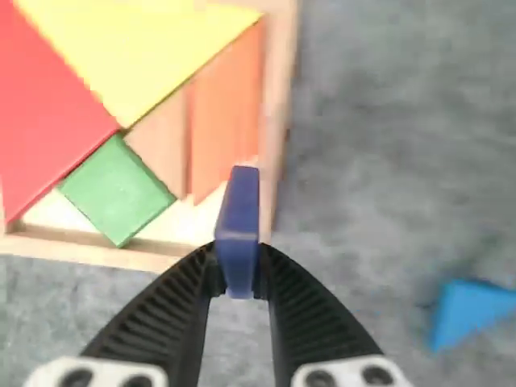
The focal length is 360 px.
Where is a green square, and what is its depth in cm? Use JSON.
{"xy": [117, 189], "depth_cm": 15.1}
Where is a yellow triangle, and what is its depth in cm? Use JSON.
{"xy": [137, 48], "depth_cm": 13.7}
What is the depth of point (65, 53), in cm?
13.7
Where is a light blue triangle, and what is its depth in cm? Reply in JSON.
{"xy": [468, 310], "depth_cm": 16.1}
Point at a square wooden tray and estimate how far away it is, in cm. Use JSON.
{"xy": [280, 96], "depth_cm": 14.2}
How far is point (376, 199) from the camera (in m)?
0.16
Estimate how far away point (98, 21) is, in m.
0.13
